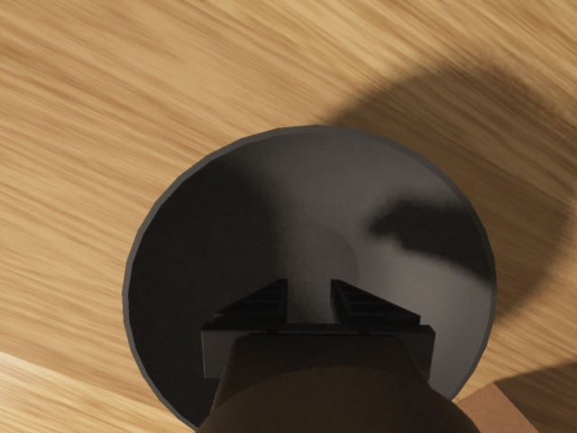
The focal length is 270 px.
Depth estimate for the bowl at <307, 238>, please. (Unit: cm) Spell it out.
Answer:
Eighteen centimetres
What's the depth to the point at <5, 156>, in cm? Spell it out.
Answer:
Seventeen centimetres
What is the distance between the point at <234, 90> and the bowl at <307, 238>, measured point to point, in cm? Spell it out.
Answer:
Ten centimetres
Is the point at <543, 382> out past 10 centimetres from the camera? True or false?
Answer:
True
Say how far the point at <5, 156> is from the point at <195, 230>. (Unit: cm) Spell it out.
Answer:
Thirteen centimetres
